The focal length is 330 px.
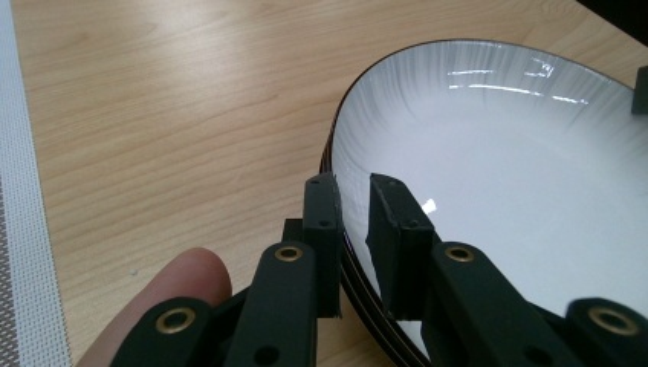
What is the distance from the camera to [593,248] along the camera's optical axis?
0.537 feet

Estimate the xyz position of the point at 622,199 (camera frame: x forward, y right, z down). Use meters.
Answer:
(0.173, 0.157, 0.008)

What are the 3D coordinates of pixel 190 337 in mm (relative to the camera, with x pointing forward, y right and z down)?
(52, -21, 24)

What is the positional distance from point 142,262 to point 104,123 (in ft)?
0.279

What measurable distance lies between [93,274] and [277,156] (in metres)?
0.097

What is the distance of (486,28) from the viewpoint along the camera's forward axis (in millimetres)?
283

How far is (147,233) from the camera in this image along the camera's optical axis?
0.147 m

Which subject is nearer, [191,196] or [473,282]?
[473,282]

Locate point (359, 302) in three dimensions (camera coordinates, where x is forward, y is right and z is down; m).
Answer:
(0.089, 0.010, 0.032)

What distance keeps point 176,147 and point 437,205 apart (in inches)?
5.40

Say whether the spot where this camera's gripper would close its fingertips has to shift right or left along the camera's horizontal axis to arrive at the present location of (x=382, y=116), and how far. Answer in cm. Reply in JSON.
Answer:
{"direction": "right", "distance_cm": 1.9}

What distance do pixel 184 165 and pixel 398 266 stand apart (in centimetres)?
13.2

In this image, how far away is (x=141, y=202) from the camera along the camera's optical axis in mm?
154

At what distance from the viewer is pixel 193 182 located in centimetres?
16.4

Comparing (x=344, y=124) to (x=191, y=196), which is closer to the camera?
(x=344, y=124)

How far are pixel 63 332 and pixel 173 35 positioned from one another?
0.605ft

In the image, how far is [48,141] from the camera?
0.165 m

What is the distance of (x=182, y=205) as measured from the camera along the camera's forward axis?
0.157 metres

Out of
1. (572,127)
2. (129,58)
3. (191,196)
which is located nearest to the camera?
(191,196)

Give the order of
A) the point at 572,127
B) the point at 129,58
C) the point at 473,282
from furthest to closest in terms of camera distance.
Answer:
1. the point at 129,58
2. the point at 572,127
3. the point at 473,282

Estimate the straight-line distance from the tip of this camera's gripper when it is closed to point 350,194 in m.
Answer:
0.025

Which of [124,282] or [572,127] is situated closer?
[124,282]

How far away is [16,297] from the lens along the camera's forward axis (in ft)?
0.413

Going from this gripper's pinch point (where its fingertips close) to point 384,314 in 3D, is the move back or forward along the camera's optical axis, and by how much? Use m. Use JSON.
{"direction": "back", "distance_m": 0.031}

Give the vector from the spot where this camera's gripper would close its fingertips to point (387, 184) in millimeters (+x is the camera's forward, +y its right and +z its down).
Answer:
(-21, 8, -7)

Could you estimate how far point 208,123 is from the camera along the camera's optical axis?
7.29 inches

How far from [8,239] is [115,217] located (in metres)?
0.040
